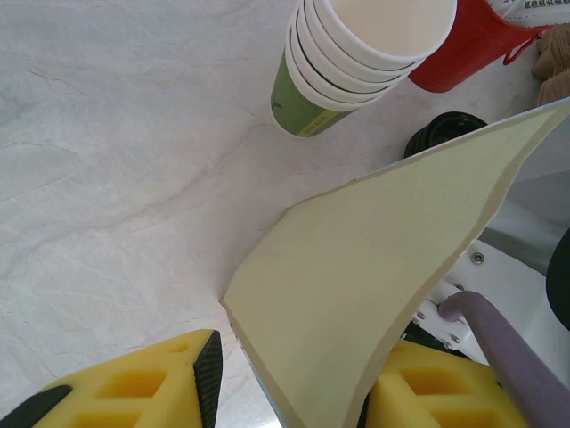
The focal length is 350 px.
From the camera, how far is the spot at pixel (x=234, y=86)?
The spot at pixel (x=234, y=86) lies at roughly 346mm from the camera.
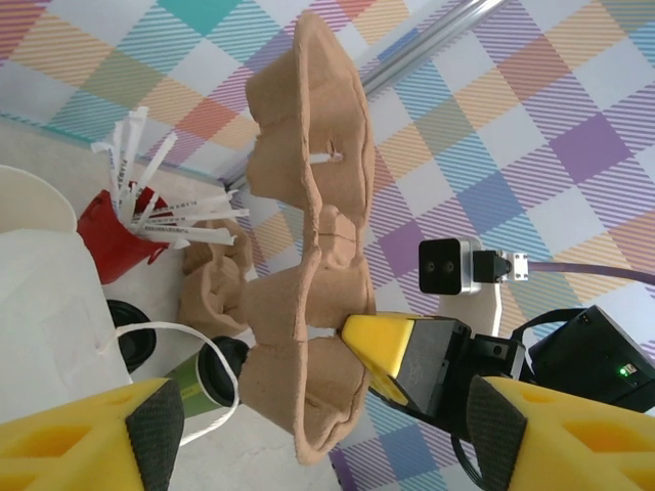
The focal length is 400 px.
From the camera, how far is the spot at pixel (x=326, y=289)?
The spot at pixel (x=326, y=289) lies at roughly 232mm from the camera.
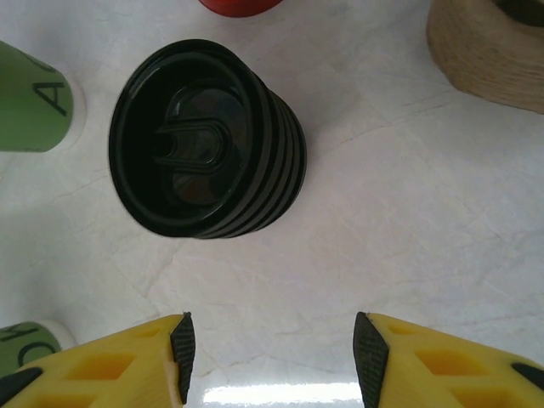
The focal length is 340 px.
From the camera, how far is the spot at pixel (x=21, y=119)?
The spot at pixel (x=21, y=119) lies at roughly 209mm from the camera.
